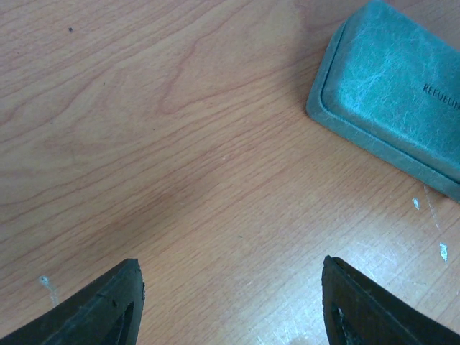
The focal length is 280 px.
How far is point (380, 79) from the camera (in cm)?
14.8
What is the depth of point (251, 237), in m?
0.150
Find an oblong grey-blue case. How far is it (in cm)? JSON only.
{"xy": [385, 90], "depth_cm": 14.8}
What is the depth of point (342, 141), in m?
0.173
